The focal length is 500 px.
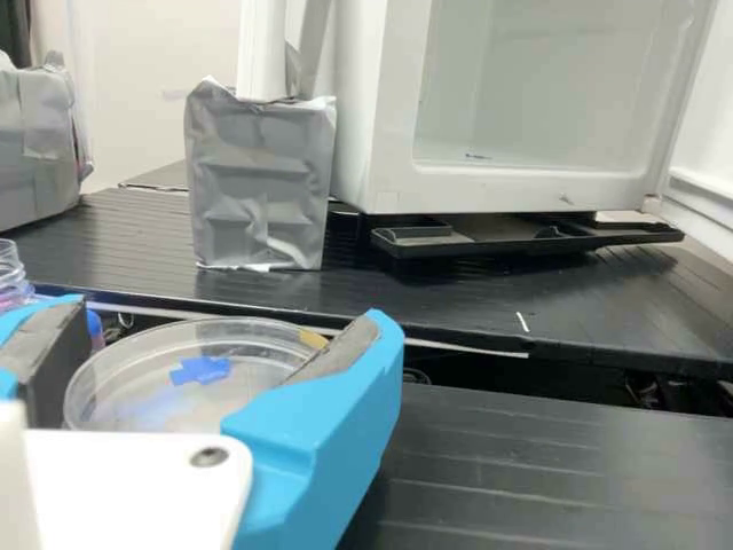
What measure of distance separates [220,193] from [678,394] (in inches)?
12.28

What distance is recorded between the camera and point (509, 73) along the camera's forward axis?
0.644 metres

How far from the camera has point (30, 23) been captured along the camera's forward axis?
1084 mm

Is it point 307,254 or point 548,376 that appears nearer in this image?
point 548,376

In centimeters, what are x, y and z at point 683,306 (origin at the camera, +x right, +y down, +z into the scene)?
(22.2, 2.3, 35.9)

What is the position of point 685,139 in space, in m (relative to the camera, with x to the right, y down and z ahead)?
(0.279, -0.121, 0.449)

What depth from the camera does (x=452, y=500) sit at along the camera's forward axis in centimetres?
16.1

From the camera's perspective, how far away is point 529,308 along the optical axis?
1.086 feet

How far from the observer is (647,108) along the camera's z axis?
487 mm

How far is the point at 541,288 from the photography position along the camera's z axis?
0.368m

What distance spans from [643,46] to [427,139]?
10.74 inches

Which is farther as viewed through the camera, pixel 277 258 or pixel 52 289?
pixel 277 258

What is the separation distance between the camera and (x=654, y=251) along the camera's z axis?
0.493 m

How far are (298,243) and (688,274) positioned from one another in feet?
1.097

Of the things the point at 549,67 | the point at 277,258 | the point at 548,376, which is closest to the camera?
the point at 548,376

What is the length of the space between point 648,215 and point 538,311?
0.316 metres

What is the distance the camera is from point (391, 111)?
345 millimetres
